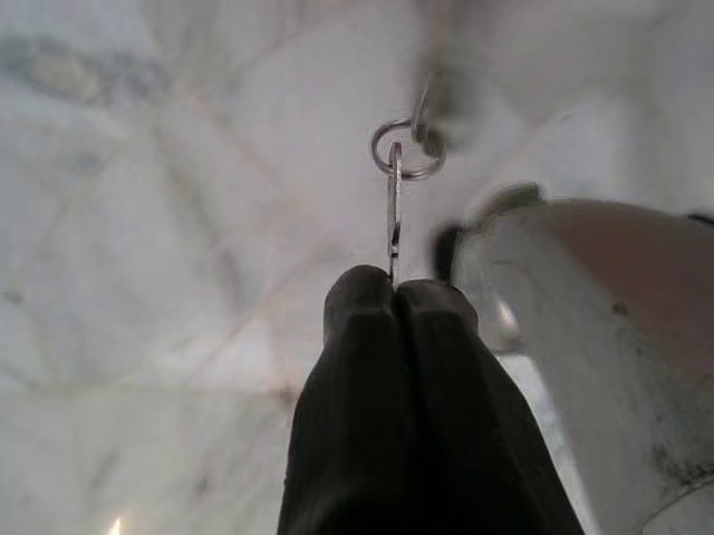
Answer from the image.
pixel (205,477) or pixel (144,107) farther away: Pixel (205,477).
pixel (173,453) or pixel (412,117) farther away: Pixel (173,453).
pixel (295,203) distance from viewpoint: 64 centimeters.
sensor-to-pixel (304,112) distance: 62 centimeters.
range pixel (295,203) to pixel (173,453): 48 centimeters.
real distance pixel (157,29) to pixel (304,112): 24 centimeters.
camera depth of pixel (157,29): 63 centimeters.
